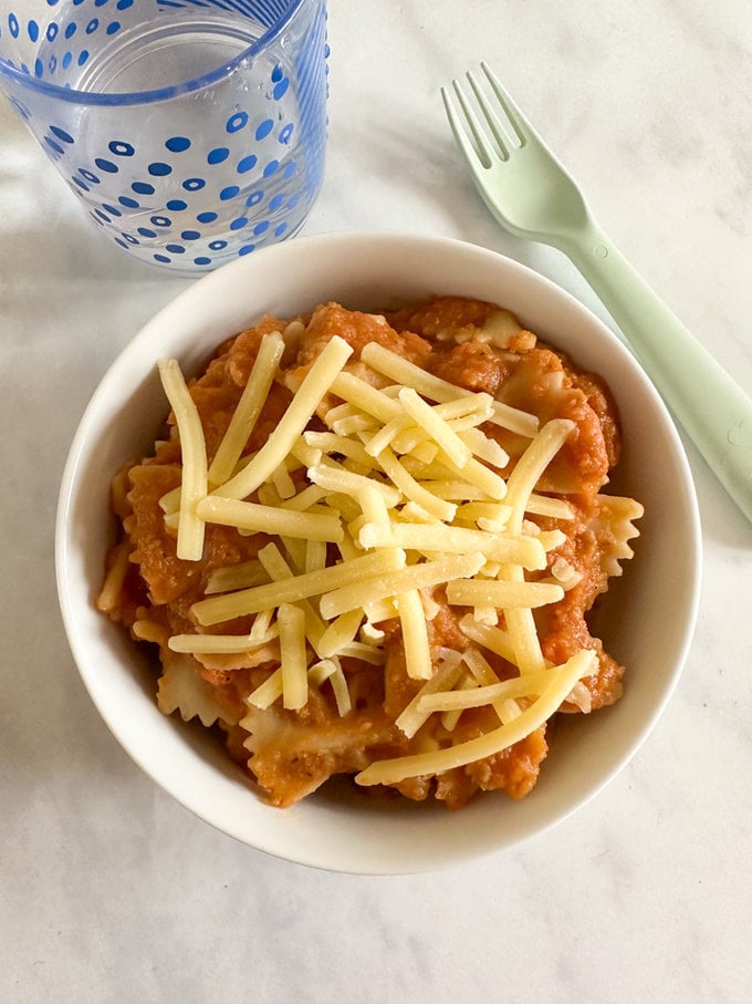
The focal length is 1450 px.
measured distance the pasta near (377, 549) to the fork tine near (470, 124):
13.0 cm
the white bowl depth from viewpoint:
32.8 cm
the bowl rim near (135, 363) / point (741, 855) distance:
18.6 cm
